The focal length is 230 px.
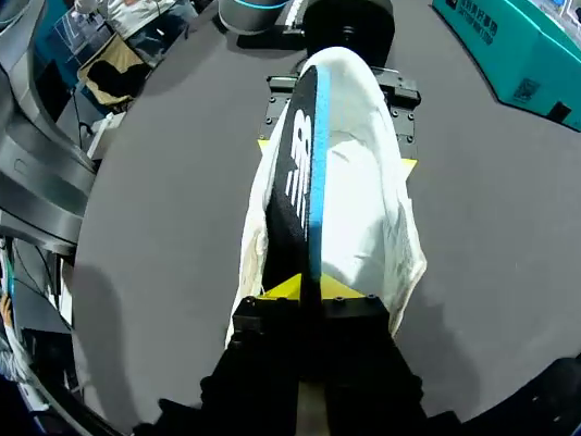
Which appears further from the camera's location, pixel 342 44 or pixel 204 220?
pixel 204 220

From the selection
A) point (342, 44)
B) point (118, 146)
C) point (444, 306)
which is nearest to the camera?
point (342, 44)

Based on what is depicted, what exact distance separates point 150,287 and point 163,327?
0.145ft

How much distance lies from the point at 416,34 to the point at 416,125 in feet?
0.774

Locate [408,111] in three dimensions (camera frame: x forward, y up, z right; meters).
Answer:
(0.158, 0.087, 0.097)

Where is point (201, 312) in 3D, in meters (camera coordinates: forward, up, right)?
(0.190, -0.088, -0.082)

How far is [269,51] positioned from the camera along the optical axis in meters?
0.286

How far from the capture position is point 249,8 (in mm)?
207

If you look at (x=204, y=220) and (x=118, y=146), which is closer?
(x=204, y=220)

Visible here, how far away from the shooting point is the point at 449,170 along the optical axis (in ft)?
0.621

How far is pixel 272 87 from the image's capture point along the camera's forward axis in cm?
17.4

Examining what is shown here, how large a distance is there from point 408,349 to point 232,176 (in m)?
0.230

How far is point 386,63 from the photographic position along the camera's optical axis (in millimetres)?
244

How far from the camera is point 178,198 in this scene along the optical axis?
0.229 meters

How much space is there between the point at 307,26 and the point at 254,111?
13.7 cm

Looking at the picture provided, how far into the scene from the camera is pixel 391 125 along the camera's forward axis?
0.115 metres

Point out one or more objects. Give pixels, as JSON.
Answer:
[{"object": "dark insole", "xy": [289, 176]}]

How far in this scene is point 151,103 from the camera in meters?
0.296
